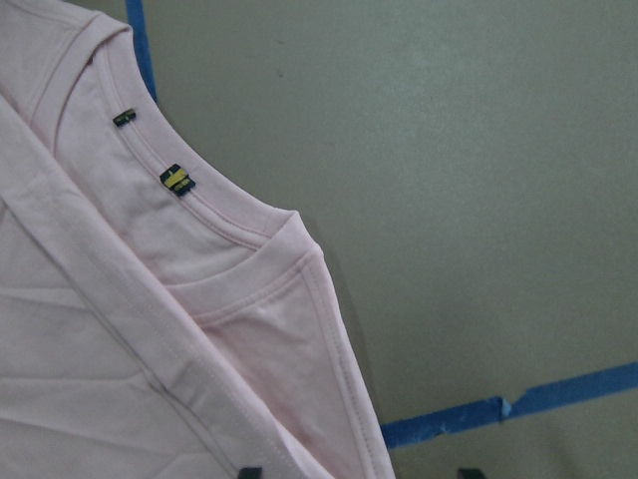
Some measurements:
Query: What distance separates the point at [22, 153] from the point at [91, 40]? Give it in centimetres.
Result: approximately 7.6 centimetres
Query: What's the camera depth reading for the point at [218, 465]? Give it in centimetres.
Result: approximately 19.6 centimetres
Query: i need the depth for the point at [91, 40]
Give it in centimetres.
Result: approximately 26.8 centimetres
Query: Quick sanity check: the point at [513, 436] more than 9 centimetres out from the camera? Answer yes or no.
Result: yes
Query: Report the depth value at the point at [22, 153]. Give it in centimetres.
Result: approximately 25.1 centimetres
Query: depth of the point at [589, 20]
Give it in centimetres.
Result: approximately 23.8 centimetres
